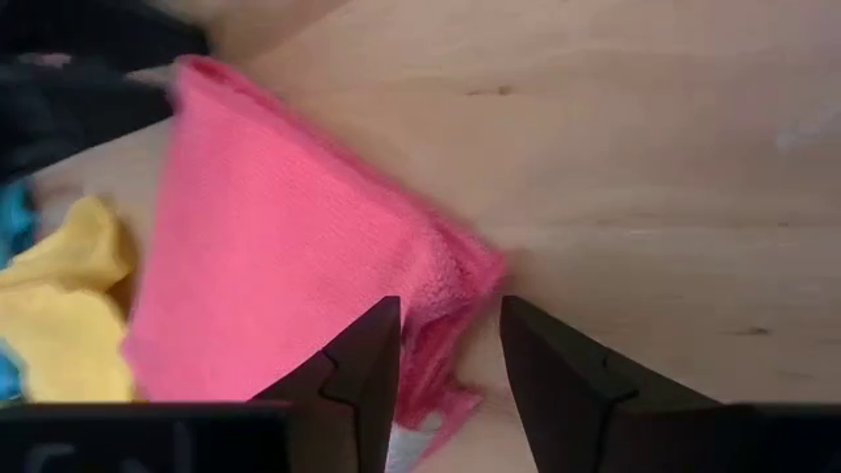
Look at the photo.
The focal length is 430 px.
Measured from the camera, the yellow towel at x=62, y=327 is 10.4 in away.
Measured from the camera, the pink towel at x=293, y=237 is 6.1 in away.
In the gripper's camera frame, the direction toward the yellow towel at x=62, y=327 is down.
